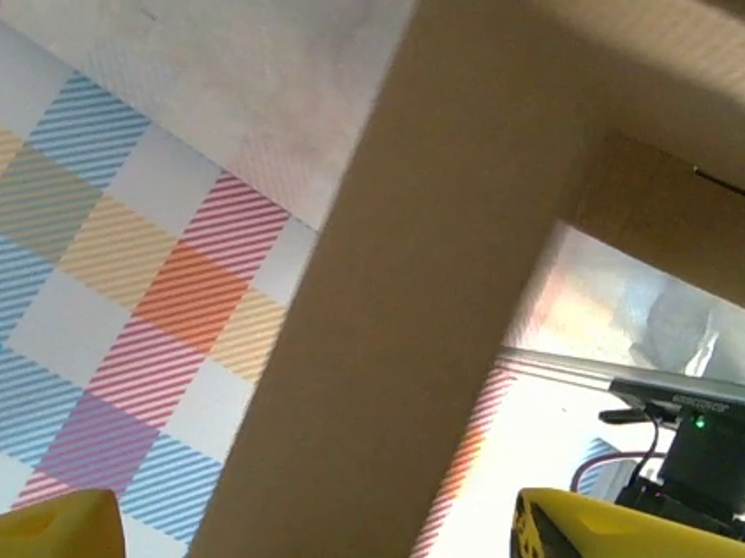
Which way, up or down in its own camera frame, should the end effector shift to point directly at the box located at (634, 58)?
up
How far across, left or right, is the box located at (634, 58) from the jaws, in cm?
right: 10
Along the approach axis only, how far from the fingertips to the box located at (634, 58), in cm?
15
